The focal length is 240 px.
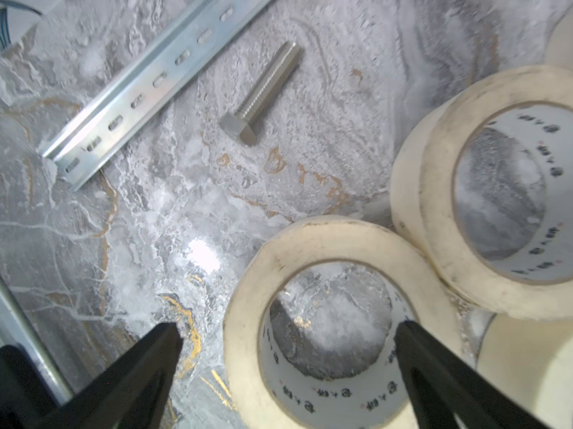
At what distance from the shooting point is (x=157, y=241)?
0.159 m

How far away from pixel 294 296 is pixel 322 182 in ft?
0.229

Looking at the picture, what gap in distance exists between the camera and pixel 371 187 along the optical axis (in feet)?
0.494

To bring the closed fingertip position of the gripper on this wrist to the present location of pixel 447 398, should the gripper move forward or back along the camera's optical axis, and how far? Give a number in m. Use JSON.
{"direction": "back", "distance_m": 0.034}

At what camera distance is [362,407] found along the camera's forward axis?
13.0 centimetres

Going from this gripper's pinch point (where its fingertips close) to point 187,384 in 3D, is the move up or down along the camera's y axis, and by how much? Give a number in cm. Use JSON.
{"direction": "down", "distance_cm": 5.7}

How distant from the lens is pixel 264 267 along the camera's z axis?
0.119 m

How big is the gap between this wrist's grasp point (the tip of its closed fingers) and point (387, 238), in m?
0.062

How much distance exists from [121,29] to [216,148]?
10.0 centimetres

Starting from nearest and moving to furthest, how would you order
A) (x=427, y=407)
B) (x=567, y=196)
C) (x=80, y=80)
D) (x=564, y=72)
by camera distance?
(x=427, y=407) < (x=564, y=72) < (x=567, y=196) < (x=80, y=80)

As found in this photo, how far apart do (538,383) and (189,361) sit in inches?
7.28

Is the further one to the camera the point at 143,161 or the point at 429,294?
the point at 143,161

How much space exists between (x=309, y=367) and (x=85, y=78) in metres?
0.231

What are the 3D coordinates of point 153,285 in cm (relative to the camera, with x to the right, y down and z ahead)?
(-8.7, 4.3, 16.0)

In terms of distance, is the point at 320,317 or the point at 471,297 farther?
the point at 320,317

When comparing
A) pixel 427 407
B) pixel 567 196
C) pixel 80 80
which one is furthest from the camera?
pixel 80 80

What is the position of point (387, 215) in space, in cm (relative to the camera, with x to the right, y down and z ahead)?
(6.3, 0.0, 15.1)

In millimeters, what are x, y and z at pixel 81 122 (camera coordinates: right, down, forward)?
(-134, -56, 154)

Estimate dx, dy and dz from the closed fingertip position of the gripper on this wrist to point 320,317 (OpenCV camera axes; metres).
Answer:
(0.021, 0.015, 0.057)

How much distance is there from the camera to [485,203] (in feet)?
0.485

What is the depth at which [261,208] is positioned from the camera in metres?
0.155

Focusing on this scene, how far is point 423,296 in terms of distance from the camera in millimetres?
116

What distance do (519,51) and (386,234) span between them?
0.144 metres

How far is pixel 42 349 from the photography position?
16.5cm

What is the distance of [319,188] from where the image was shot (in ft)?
0.500

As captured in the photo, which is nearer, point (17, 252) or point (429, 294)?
point (429, 294)

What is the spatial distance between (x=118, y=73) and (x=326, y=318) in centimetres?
20.2
